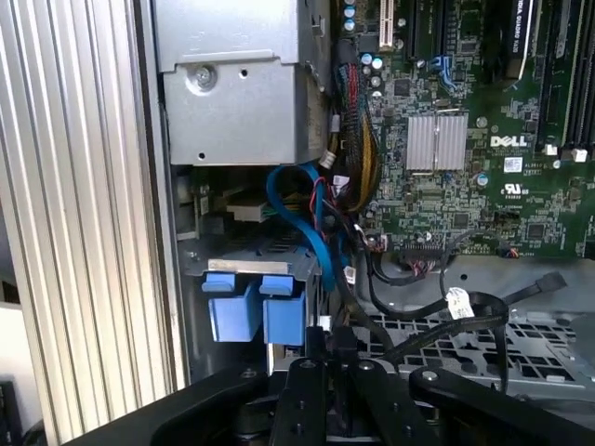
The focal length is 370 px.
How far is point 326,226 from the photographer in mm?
244

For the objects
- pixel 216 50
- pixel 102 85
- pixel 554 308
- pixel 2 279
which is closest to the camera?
pixel 216 50

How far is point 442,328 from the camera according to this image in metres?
0.186

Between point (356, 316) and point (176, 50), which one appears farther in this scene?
point (356, 316)

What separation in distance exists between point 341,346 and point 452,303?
11.5cm

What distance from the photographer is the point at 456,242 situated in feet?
0.964

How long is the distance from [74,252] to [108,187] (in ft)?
0.286

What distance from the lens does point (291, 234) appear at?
256 millimetres

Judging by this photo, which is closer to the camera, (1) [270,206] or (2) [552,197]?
(1) [270,206]

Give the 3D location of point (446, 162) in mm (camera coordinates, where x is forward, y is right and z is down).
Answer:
(284, 115, -51)

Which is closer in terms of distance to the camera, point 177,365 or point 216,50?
point 216,50

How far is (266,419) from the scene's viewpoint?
0.107 metres

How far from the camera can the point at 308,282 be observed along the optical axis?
0.196 m

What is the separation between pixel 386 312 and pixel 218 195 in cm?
17.9

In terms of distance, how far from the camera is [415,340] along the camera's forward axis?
181 millimetres

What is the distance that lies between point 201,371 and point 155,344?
0.660 feet

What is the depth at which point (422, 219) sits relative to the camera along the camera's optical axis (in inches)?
11.98

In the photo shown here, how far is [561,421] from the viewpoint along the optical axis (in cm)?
8.3

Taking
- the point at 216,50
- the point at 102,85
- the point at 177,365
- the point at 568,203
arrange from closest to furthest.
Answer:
the point at 216,50, the point at 177,365, the point at 568,203, the point at 102,85

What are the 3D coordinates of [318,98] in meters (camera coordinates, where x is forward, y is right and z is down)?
(0.229, 0.013, -0.080)

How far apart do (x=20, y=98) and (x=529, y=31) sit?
0.445 metres

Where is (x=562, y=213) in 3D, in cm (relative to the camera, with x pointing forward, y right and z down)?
(28.5, 20.8, -1.1)

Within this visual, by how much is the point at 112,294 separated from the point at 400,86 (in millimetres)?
357
